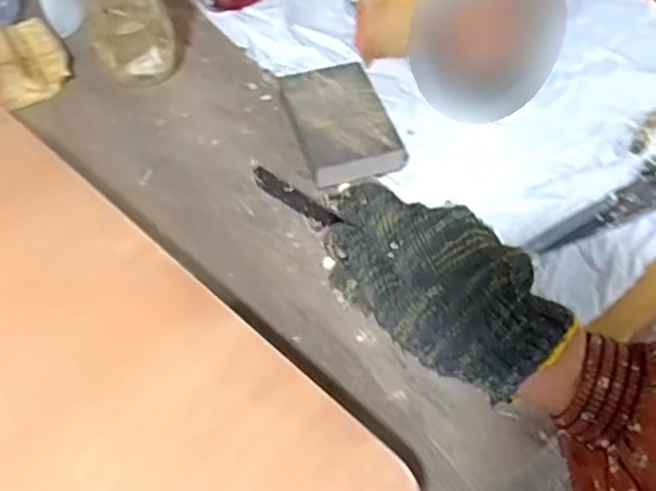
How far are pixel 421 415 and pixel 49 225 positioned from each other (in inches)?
10.34

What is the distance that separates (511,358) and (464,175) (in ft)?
0.71

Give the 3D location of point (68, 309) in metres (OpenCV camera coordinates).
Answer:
(-0.155, 0.038, 0.386)

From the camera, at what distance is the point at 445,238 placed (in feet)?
1.03

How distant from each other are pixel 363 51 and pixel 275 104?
0.306 ft

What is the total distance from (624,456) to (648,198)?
0.23 metres

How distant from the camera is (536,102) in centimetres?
51.3

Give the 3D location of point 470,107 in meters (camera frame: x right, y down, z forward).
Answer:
(0.110, -0.106, 0.510)

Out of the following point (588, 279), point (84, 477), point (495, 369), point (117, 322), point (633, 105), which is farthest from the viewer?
point (633, 105)

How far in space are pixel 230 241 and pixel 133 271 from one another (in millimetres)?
90

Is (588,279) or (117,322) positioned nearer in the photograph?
(117,322)

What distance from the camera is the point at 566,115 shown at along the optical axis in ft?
1.67

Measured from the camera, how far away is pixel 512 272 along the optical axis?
1.076 feet

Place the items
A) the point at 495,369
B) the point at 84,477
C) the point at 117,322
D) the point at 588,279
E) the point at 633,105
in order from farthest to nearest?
the point at 633,105
the point at 588,279
the point at 117,322
the point at 84,477
the point at 495,369

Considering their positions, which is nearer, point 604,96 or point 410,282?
point 410,282

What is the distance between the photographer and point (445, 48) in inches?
19.76

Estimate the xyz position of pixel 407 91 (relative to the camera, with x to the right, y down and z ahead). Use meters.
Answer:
(0.064, -0.125, 0.535)

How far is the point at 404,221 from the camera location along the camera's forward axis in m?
0.32

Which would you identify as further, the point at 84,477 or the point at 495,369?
the point at 84,477

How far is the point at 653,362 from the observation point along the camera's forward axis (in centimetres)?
30.1

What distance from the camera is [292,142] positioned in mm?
500

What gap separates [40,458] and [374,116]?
0.32m

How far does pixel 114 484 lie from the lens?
34.2 cm
